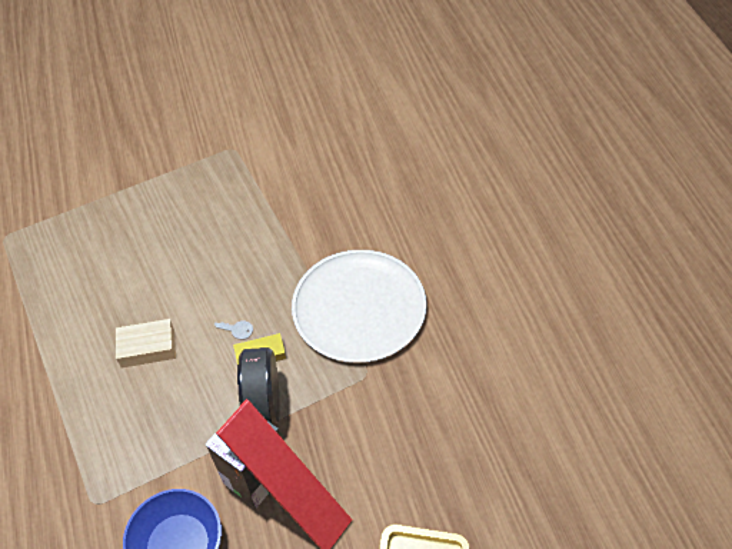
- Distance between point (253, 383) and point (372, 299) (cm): 21.3
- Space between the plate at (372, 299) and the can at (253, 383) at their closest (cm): 5.0
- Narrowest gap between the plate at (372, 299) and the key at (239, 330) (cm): 5.0
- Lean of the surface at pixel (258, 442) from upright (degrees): 41
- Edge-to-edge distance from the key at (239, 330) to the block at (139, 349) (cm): 4.9
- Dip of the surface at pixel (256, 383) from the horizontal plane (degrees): 23
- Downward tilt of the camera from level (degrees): 54
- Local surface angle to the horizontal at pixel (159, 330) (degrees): 0
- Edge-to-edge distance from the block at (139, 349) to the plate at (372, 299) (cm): 14.3
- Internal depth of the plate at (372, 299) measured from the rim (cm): 1.1
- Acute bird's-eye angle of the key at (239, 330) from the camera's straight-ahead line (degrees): 70
